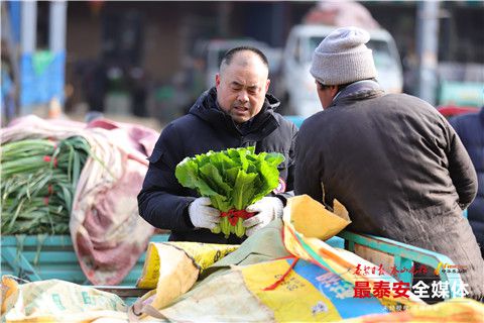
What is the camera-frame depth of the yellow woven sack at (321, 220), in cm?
647.8
